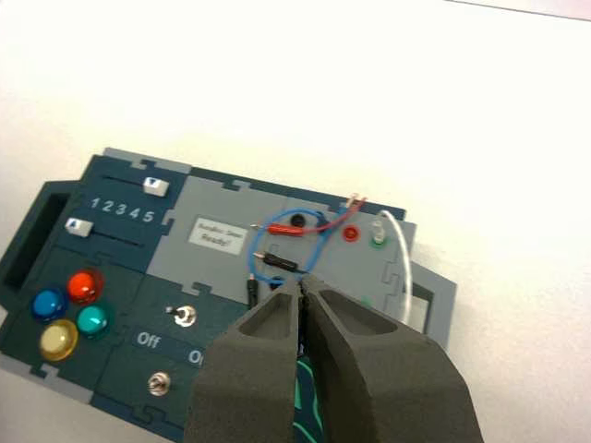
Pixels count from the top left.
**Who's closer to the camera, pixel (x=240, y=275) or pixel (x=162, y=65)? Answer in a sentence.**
Pixel (x=240, y=275) is nearer.

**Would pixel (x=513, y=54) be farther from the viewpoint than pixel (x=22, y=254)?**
Yes.

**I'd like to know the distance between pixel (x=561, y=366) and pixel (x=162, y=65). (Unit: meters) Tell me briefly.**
Close to 0.573 m.

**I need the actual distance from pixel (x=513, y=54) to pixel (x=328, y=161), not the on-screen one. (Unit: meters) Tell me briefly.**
Somewhere around 0.256 m.

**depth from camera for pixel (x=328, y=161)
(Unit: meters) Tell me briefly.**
Maybe 0.451 m.

